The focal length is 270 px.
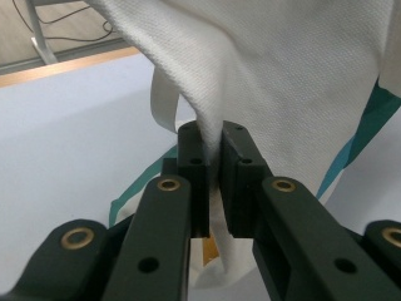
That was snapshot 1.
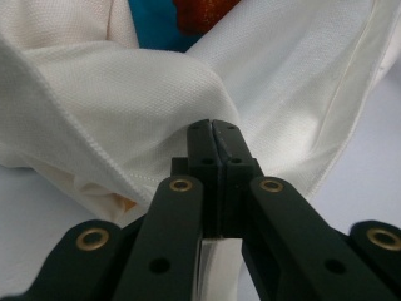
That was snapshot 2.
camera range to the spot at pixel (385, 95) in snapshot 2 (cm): 21.0
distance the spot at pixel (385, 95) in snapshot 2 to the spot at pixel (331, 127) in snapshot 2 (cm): 8.9
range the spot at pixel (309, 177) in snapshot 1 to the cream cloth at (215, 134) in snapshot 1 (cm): 8.3
